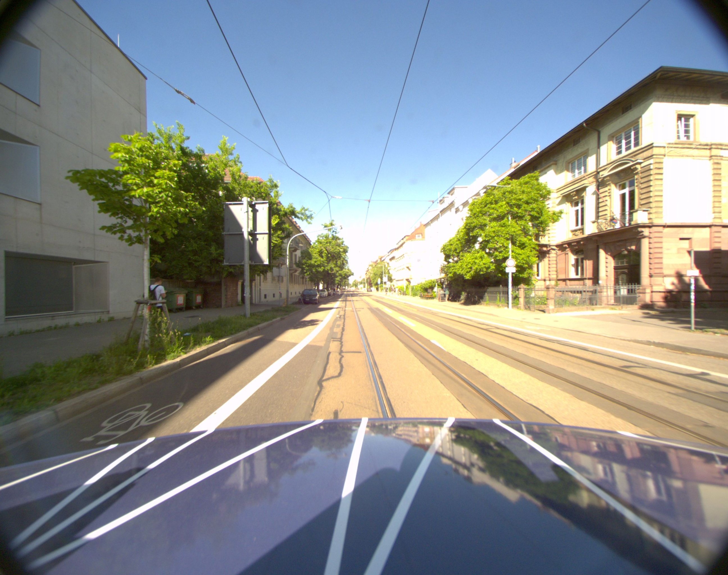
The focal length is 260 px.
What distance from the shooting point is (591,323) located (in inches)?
479

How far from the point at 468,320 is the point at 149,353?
1361 cm

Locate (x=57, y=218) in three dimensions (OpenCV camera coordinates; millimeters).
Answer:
(-10903, -2538, 9067)

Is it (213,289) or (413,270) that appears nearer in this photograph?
(213,289)

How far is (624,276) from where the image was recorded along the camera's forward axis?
1640 centimetres

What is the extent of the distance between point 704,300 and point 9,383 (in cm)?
2774

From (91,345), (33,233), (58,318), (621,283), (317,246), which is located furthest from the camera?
(317,246)

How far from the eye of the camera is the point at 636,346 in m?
8.00

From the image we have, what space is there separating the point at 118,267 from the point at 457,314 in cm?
1883

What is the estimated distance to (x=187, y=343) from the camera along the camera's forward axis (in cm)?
682

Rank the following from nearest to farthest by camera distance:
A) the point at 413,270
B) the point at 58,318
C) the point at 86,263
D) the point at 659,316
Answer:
the point at 58,318
the point at 86,263
the point at 659,316
the point at 413,270

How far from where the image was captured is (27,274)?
843cm

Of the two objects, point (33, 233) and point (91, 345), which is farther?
point (33, 233)

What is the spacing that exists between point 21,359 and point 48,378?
307cm

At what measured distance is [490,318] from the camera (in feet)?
52.1

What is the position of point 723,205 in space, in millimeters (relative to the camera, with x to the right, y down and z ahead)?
(20792, -4886, 14824)

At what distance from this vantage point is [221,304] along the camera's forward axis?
1805 centimetres

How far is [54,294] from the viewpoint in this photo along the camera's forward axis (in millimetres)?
9182

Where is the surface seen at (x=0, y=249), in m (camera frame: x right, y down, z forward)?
(-10.81, -1.20, 7.56)

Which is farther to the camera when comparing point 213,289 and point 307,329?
point 213,289

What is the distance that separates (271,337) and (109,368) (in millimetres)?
4539

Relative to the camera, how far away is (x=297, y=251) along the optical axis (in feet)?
132

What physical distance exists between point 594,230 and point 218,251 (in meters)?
24.6
